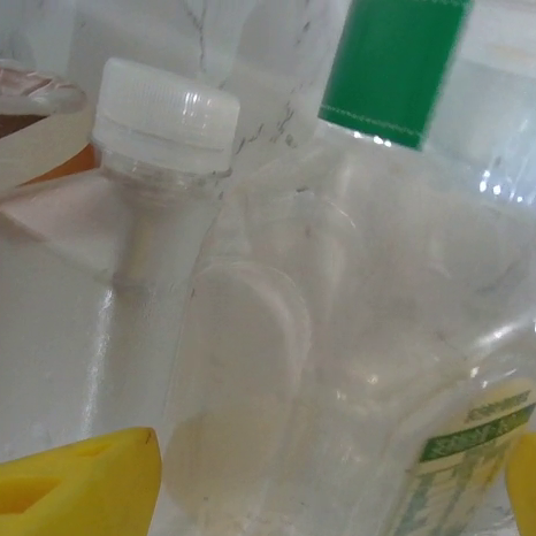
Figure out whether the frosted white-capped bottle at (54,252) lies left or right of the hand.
Left.
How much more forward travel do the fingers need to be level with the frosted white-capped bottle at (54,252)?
2.6 cm.
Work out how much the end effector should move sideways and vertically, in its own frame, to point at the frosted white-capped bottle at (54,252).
Left by 6.4 cm, then up by 3.4 cm.
